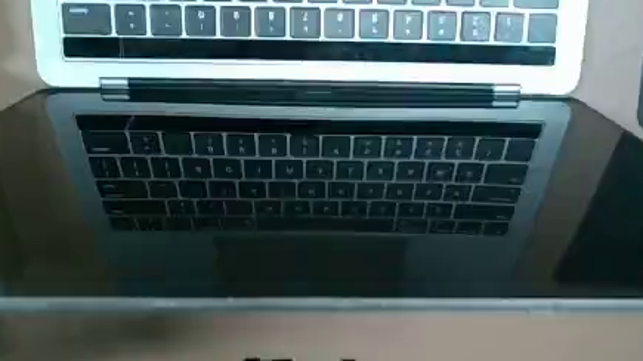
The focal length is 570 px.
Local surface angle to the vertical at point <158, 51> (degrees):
90
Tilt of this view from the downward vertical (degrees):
11
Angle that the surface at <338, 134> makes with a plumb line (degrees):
13
